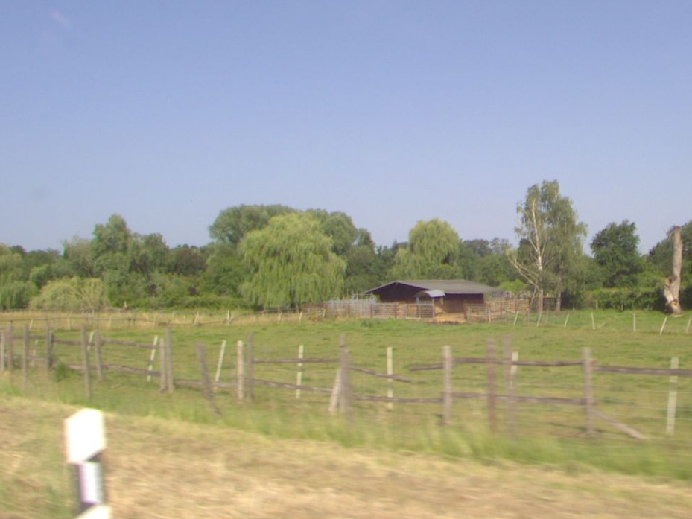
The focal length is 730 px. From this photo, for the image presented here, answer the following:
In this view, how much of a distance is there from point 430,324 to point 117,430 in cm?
5672

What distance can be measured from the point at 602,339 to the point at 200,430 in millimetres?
38175

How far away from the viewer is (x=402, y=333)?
55.8 meters

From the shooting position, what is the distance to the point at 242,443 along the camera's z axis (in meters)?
9.76

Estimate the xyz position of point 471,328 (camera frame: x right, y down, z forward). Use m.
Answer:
(10.00, 5.33, 57.85)

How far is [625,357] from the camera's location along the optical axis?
33362mm

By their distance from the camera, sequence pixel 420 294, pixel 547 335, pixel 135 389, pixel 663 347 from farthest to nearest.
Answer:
pixel 420 294 > pixel 547 335 > pixel 663 347 > pixel 135 389

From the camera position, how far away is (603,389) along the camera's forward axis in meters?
18.9

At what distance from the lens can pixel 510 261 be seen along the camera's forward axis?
7627 cm

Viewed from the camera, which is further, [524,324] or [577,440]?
[524,324]

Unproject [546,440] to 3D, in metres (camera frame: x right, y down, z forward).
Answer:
(3.26, 2.85, 11.52)

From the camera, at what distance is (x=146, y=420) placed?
12247 millimetres

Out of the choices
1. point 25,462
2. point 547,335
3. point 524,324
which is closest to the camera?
point 25,462

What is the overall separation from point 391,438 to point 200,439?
3.19 m

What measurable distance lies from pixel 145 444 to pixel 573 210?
7248 centimetres

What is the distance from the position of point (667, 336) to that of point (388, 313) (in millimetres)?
33147

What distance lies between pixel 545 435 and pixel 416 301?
6775 centimetres

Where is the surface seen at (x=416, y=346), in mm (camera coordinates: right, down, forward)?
(4281, 5027, 43781)

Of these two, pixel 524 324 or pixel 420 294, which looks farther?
pixel 420 294

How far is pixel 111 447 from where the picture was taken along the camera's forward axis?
9038 millimetres

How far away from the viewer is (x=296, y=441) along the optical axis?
1031 centimetres

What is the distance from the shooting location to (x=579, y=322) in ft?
199

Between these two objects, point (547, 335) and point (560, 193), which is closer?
point (547, 335)
